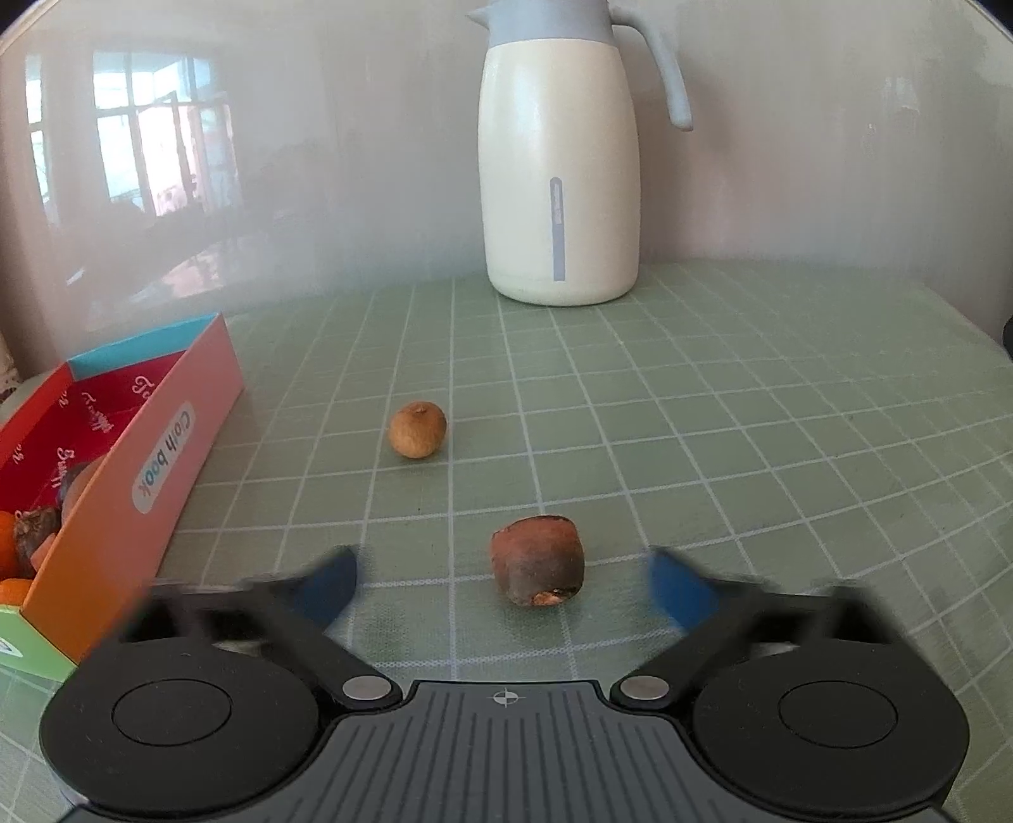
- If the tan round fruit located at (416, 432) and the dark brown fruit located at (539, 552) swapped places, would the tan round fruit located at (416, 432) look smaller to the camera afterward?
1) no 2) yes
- 1) no
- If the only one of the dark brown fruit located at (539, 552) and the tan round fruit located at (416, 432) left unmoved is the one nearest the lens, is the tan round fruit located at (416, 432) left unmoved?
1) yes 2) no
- 2) no
